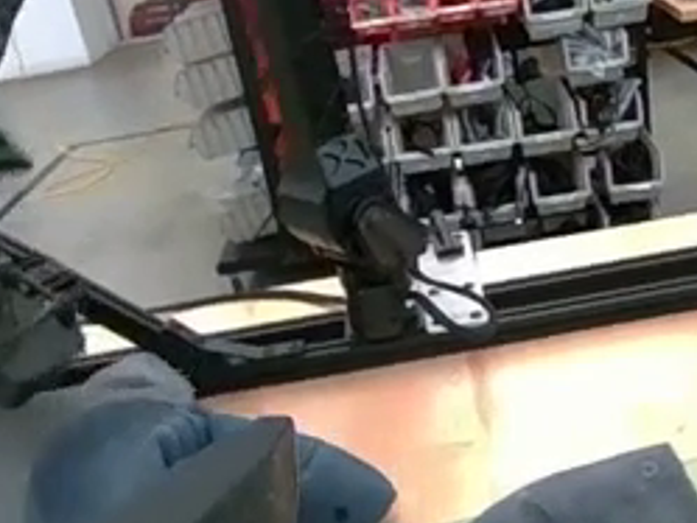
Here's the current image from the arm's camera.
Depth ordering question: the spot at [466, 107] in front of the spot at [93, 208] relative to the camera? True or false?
True.

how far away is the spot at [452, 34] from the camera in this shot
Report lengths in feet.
7.6

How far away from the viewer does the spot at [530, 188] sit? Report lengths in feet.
7.9

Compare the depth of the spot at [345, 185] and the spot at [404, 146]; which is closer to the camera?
spot at [345, 185]

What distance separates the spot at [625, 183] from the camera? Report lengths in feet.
8.0

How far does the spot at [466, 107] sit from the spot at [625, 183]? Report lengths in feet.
1.6

